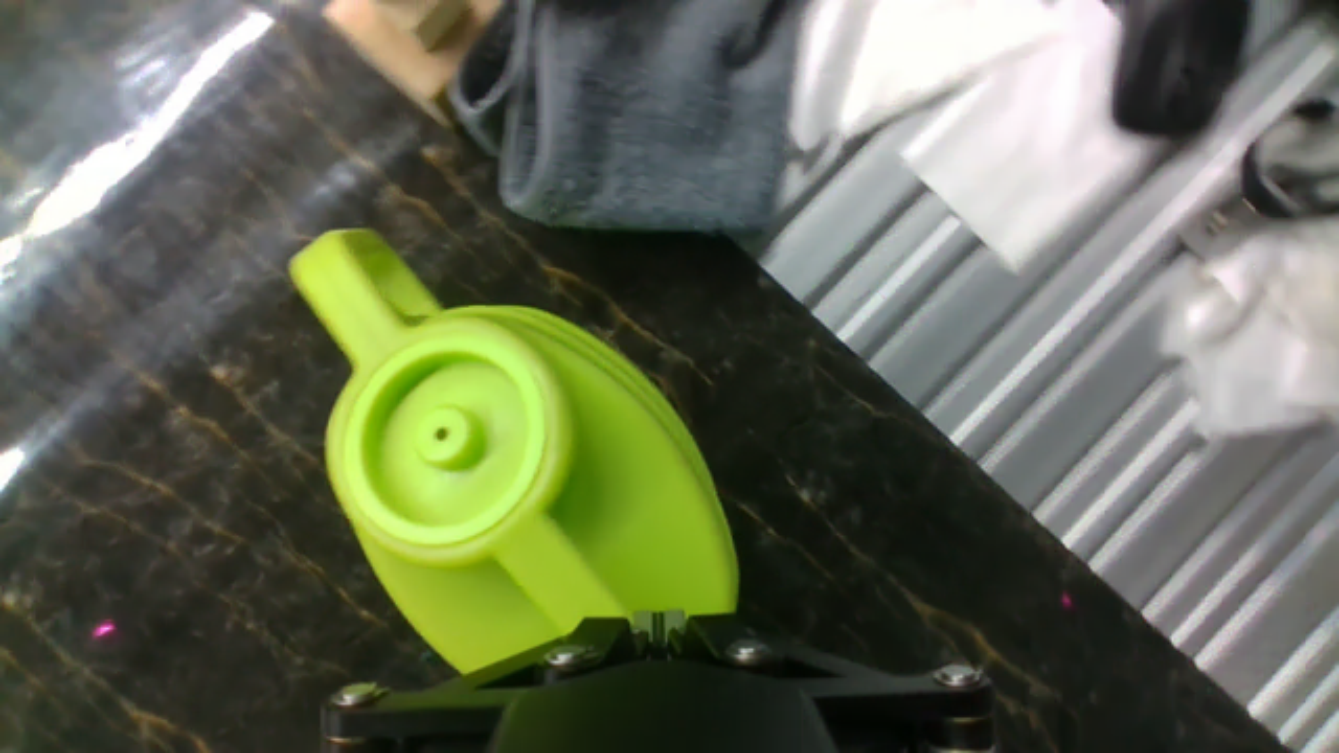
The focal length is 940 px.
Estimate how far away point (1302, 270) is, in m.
0.471
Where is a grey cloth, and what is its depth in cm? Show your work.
Position in the image: (620, 95)
Endpoints: (457, 116), (787, 116)
Apparent size = 787 - 457 = 330 px
Physical size ≈ 15.6 cm
Depth = focal length · physical size / apparent size = 940 · 15.6 / 330 = 44.4 cm
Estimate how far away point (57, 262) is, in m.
0.454
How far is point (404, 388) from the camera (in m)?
0.319
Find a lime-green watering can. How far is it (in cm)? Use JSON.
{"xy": [524, 482], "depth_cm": 29.8}
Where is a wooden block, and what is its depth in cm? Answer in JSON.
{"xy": [421, 70], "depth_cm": 40.6}
